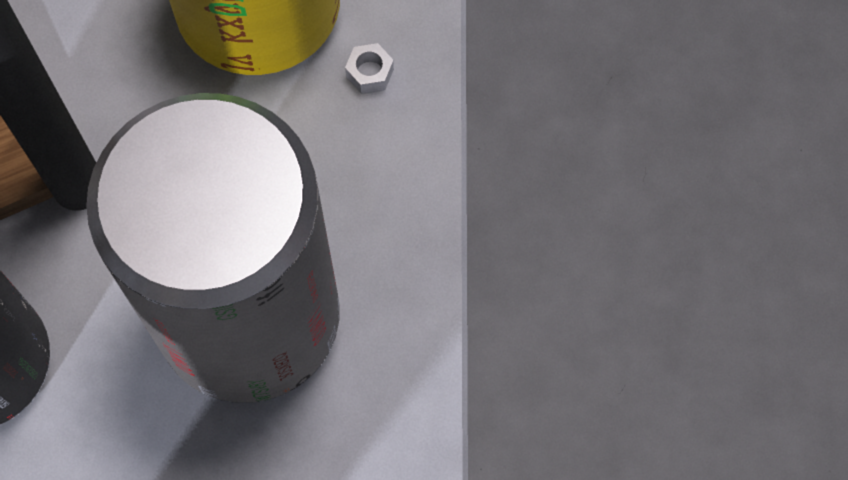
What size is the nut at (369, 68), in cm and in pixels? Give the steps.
Real size ≈ 1.8 cm
Edge pixels: (346, 72), (393, 64)
Size in pixels = √((393 − 346)² + (72 − 64)²) = 48 px
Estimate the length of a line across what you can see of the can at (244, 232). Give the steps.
Real size ≈ 6.5 cm
Edge pixels: (132, 305), (317, 186)
Size in pixels = √((317 − 132)² + (305 − 186)²) = 220 px
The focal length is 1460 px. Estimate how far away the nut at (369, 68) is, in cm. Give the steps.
Distance from the camera = focal length × real size / size in pixels = 1460 × 1.8 / 48 = 54.8 cm
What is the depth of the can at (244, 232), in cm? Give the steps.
Distance from the camera = focal length × real size / size in pixels = 1460 × 6.5 / 220 = 43.1 cm
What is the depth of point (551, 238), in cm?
152.3
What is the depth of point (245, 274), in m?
0.41
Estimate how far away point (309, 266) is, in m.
0.43
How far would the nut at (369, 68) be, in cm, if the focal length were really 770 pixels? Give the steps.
Distance from the camera = focal length × real size / size in pixels = 770 × 1.8 / 48 = 28.9 cm
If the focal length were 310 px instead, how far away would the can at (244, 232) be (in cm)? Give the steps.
Distance from the camera = focal length × real size / size in pixels = 310 × 6.5 / 220 = 9.2 cm
